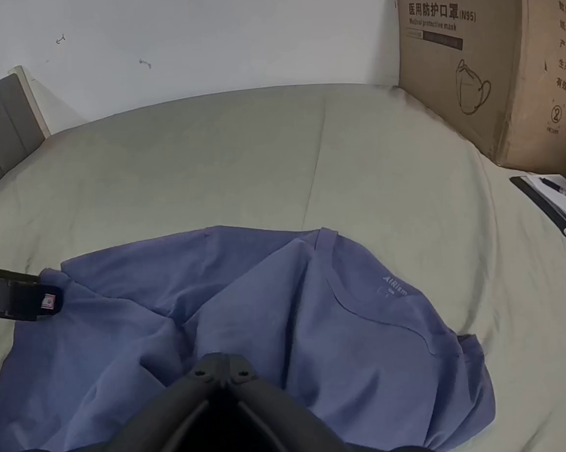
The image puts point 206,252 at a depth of 28.5 cm.
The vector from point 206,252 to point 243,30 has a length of 86.0 cm.
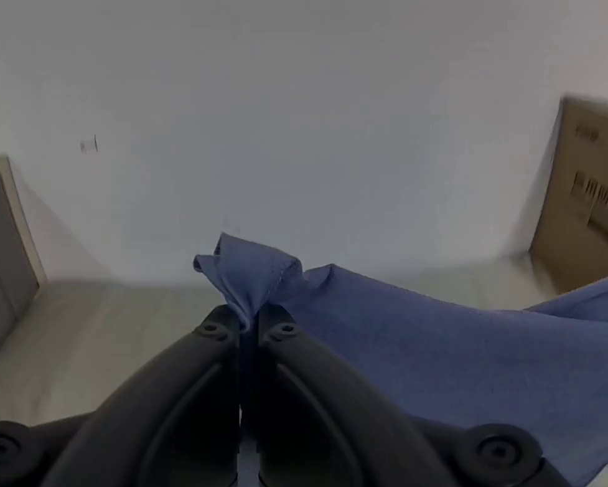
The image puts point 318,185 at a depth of 81.4 cm.
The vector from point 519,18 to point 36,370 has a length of 137.0 cm.
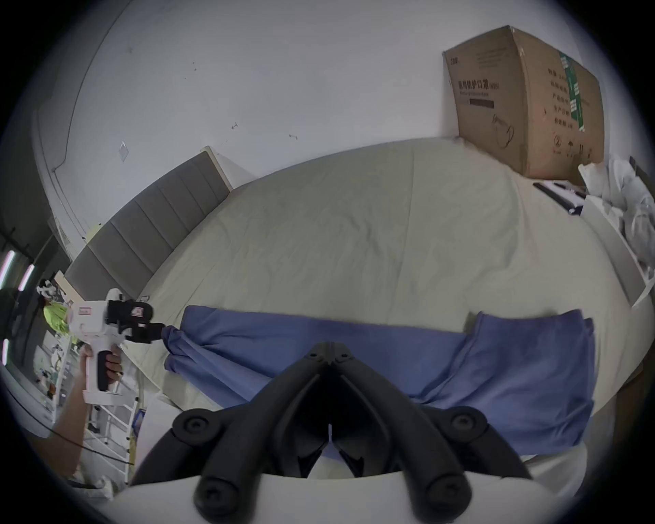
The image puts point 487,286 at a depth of 20.5 cm.
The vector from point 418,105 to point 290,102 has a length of 67.4 cm.
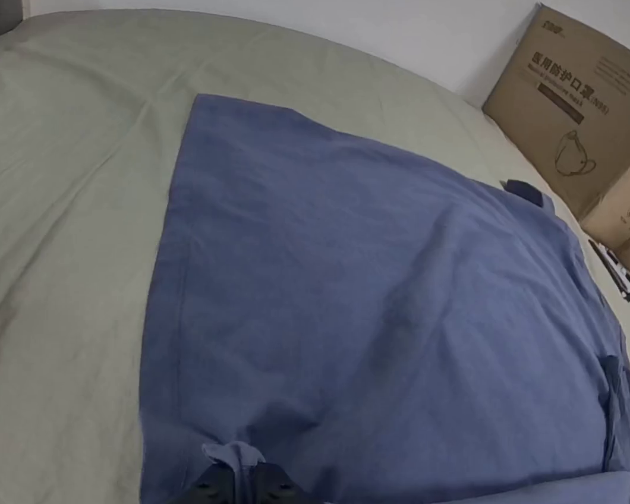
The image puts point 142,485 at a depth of 10.1 cm.
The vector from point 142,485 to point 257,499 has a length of 7.1 cm.
